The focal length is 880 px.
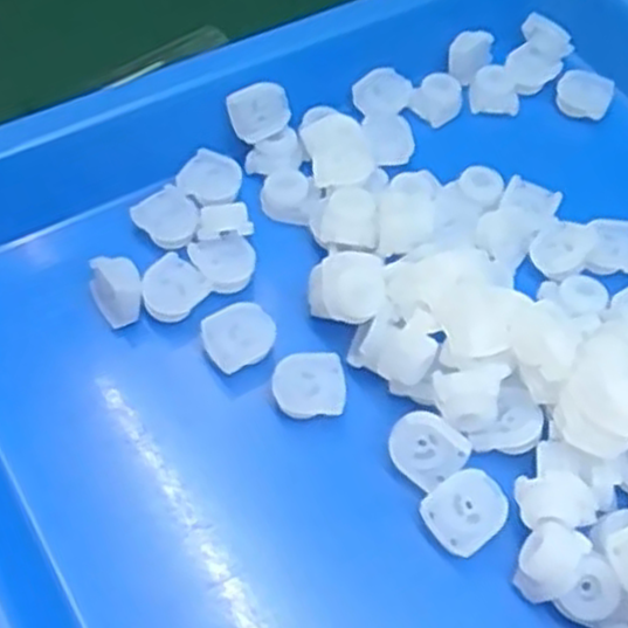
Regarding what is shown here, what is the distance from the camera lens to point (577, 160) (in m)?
0.30

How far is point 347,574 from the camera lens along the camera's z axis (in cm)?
21.3

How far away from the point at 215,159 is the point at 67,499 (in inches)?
4.46

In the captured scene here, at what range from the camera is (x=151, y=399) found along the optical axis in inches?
9.26

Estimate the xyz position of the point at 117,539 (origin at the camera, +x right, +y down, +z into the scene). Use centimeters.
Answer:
(-4.8, 5.5, 21.5)

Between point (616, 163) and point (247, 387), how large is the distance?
0.16 meters

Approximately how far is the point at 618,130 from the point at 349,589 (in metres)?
0.19

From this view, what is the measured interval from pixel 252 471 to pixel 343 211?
0.262 ft

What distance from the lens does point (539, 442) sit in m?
0.22

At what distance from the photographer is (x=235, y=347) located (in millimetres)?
236

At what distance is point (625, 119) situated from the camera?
30.5 centimetres

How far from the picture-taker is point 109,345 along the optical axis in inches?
9.57

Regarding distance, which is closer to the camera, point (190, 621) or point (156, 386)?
point (190, 621)

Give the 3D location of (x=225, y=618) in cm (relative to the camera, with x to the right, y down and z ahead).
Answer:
(-2.0, 6.9, 20.3)

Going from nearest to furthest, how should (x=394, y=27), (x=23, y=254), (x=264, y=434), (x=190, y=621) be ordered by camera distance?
(x=190, y=621) → (x=264, y=434) → (x=23, y=254) → (x=394, y=27)

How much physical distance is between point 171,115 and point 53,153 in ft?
0.12

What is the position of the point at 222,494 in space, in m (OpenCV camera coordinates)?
(-0.023, 0.045, 0.223)

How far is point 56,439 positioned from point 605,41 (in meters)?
0.23

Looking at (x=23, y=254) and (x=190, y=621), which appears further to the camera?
(x=23, y=254)

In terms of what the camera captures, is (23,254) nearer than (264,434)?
No

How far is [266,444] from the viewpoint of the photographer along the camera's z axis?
0.23 metres

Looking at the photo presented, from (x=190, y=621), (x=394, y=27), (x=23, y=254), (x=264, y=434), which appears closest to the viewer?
(x=190, y=621)

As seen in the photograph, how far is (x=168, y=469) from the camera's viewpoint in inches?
8.88
